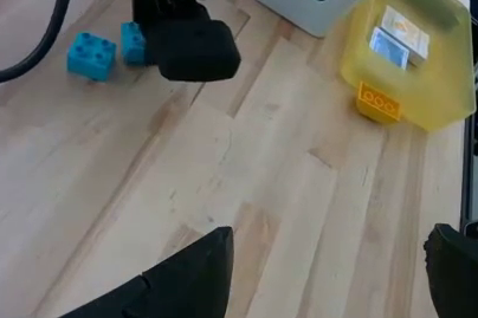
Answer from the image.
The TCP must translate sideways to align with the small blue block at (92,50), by 0.19 m left.
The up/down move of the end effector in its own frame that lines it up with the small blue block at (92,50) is 0.04 m up.
